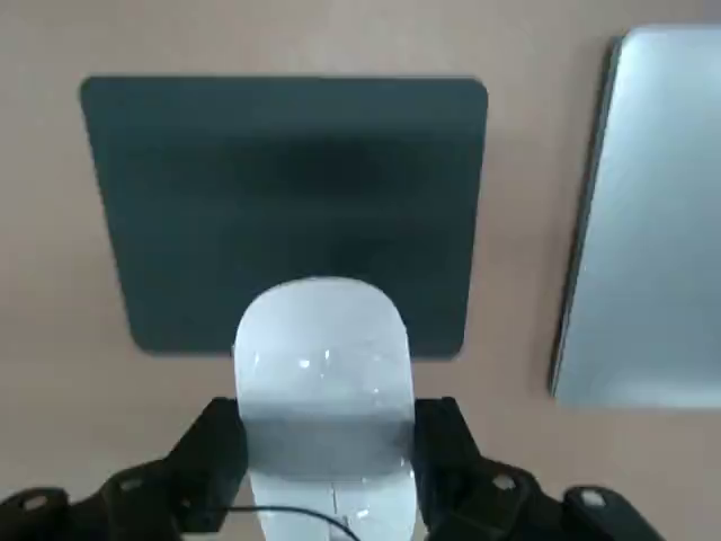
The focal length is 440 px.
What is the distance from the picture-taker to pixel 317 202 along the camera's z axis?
239mm

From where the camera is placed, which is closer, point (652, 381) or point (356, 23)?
point (356, 23)

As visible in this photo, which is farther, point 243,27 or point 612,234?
point 612,234

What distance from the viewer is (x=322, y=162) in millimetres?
231

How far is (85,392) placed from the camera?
28.9cm

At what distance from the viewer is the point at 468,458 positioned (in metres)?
0.106

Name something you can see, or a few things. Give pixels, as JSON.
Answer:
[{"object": "mouse", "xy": [321, 383]}]

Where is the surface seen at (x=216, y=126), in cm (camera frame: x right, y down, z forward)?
(-7.6, -7.7, 22.5)

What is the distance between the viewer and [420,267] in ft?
0.829

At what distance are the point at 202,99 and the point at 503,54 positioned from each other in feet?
0.498

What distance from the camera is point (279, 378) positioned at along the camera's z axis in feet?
0.422

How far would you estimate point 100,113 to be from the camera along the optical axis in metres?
0.224

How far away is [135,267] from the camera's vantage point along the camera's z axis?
0.255 m

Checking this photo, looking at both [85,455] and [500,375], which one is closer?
[500,375]

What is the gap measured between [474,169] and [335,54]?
0.301 ft

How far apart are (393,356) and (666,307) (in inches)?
8.28

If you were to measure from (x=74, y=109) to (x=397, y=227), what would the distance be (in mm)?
179

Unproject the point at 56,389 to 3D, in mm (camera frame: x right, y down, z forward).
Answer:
(-205, 76, 288)
